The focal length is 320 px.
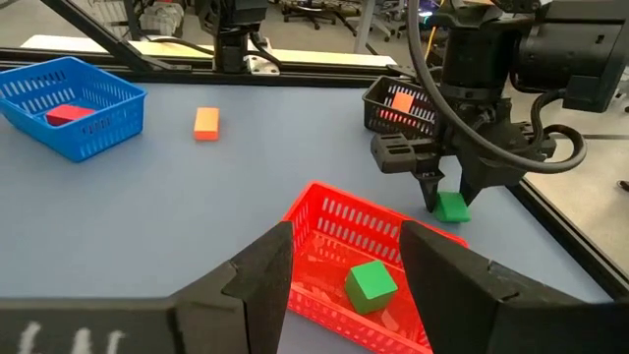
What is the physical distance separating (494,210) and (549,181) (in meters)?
1.952

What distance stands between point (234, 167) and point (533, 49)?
313mm

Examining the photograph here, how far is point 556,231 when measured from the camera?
0.368 metres

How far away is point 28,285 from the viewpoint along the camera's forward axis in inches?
9.70

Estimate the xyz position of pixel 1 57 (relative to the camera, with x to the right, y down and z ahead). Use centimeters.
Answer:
(-47.6, -18.4, 47.9)

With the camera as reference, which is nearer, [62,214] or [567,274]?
[62,214]

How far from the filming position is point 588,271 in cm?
33.7

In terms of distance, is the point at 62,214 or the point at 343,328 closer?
the point at 343,328

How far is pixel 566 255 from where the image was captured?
0.352 m

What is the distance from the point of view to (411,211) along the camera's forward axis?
0.372 m

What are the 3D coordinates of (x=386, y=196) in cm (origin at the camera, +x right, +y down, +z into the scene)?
(8.7, 2.1, 38.7)

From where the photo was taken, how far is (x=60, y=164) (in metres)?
0.348

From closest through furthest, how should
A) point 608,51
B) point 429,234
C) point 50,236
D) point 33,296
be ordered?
point 429,234
point 608,51
point 33,296
point 50,236

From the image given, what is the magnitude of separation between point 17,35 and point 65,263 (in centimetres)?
281.7

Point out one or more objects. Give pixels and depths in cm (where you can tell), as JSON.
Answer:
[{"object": "block", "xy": [452, 208], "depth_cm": 36.3}, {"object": "black tray", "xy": [378, 98]}]

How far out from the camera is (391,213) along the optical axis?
288mm

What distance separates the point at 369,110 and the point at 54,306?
1.526 ft

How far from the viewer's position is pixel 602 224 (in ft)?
5.543
